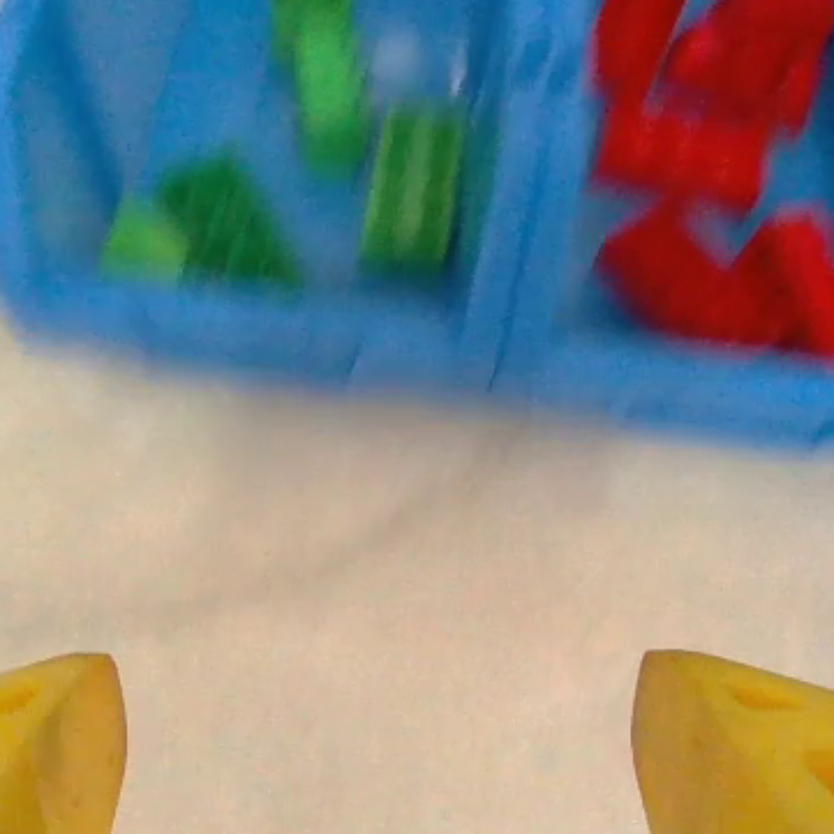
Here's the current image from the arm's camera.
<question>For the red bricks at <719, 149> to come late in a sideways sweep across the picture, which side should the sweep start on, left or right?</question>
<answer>Left.</answer>
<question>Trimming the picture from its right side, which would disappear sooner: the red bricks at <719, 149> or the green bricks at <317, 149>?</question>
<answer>The red bricks.</answer>
